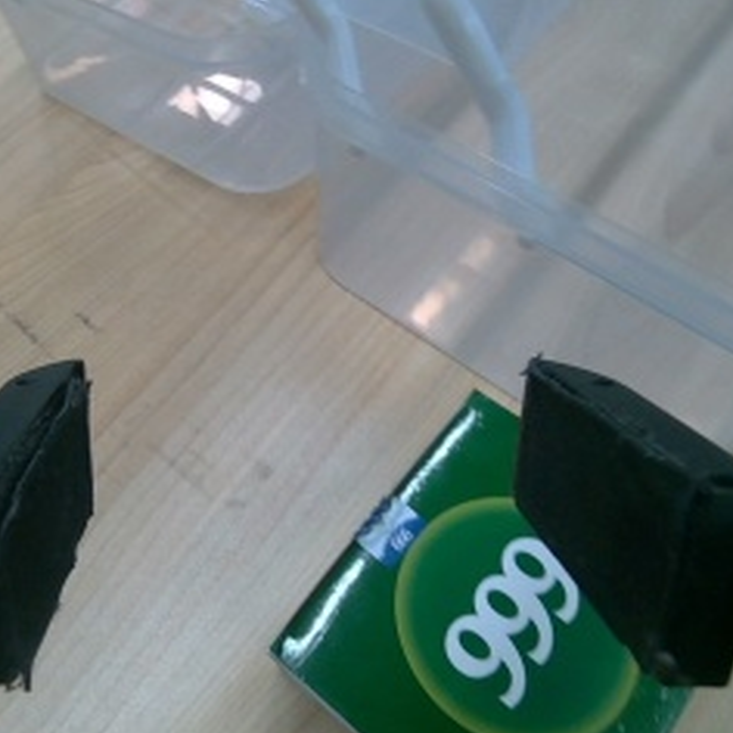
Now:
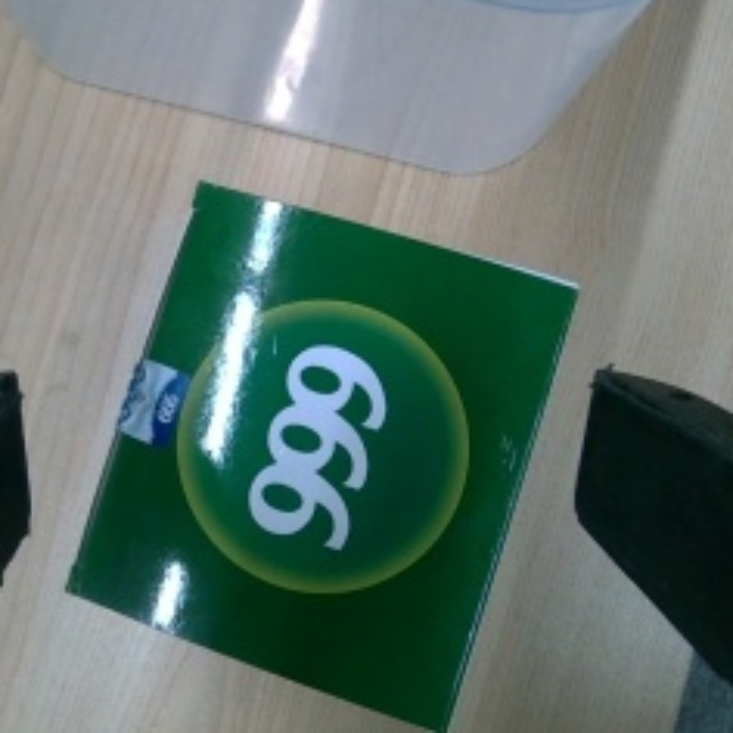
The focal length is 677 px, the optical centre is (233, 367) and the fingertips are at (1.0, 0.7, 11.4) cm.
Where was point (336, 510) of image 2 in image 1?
[517, 673]
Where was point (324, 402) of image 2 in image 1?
[528, 583]
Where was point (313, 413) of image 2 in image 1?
[517, 588]
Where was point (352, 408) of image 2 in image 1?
[550, 597]
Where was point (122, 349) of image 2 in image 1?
[305, 495]
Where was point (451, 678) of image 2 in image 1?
out of view
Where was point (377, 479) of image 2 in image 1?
[556, 662]
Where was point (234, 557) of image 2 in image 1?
[421, 678]
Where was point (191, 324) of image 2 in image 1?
[438, 484]
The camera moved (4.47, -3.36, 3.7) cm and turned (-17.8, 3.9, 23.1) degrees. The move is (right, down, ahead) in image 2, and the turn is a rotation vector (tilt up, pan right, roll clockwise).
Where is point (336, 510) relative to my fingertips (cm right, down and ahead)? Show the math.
Match in image 1: (517, 673)
Lens distortion: small
With the camera's turn undone = (517, 673) rotated by (17.8, -3.9, -23.1) degrees = (499, 333)
Shift in y = 333 - 510 = -177 px
Pixels from centre = 333 - 367 = -34 px
Depth = (focal length * move down - pixels from centre * move ahead) / shift = (677 * (-3.36) - (-34) * 3.7) / (-177) = (-2274.72 - (-125.8)) / (-177) = -2148.92 / (-177) = 12.1 cm
Right of the camera = (x - centre x) * depth / focal length = (336 - 233) * 12.1 / 677 = 1.8 cm
Down from the camera = (y - centre y) * depth / focal length = (510 - 367) * 12.1 / 677 = 2.6 cm
Offset = (right, down, depth) - fingertips = (1.8, 2.6, 12.1) - (1.0, 0.7, 11.4) = (0.8, 1.9, 0.7) cm
Would the fingertips close on that exact spot? no
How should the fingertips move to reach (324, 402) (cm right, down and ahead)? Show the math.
Match in image 1: (528, 583)
Lens distortion: small
With the camera's turn undone = (528, 583) rotated by (17.8, -3.9, -23.1) degrees = (486, 253)
Shift in x = 486 - 324 = 162 px
Pixels from centre = 486 - 233 = 253 px
Depth = (focal length * move right - pixels from centre * move ahead) / shift = (677 * 4.47 - 253 * 3.7) / 162 = (3026.19 - 936.1) / 162 = 2090.09 / 162 = 12.9 cm
Right of the camera = (x - centre x) * depth / focal length = (324 - 233) * 12.9 / 677 = 1.7 cm
Down from the camera = (y - centre y) * depth / focal length = (402 - 367) * 12.9 / 677 = 0.7 cm
Offset = (right, down, depth) - fingertips = (1.7, 0.7, 12.9) - (1.0, 0.7, 11.4) = (0.7, 0.0, 1.5) cm
Would the fingertips close on that exact spot? maybe
